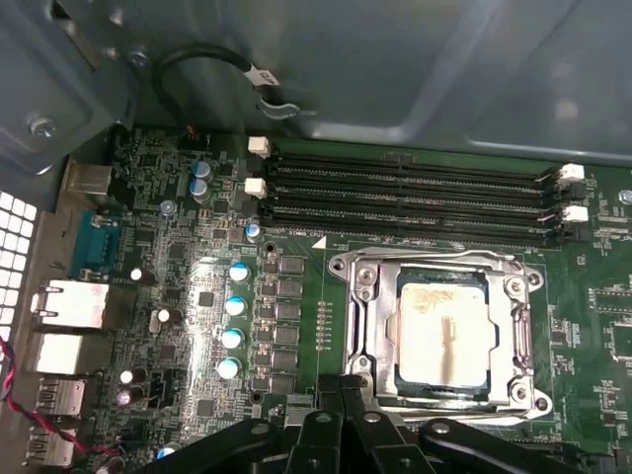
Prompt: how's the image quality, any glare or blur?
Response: Slightly soft, with glare on shiny metal

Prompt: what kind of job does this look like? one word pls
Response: Assembly

Prompt: What's the range from the camera to point column 206, row 44? I need it in cm. Format: JSON
Response: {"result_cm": 14.0}

Prompt: How far from the camera would you say the small flat square silvery-grey cpu @ column 441, row 332 is? I need it in cm. Format: JSON
Response: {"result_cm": 17.1}

Prompt: What's the camera depth reading for the spot @ column 518, row 330? I need it in cm. Format: JSON
Response: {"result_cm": 17.5}

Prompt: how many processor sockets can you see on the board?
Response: There is one processor socket in view.

Prompt: Please verify whether the lens is less than 10cm from point column 445, row 122. Format: JSON
Response: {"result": false}

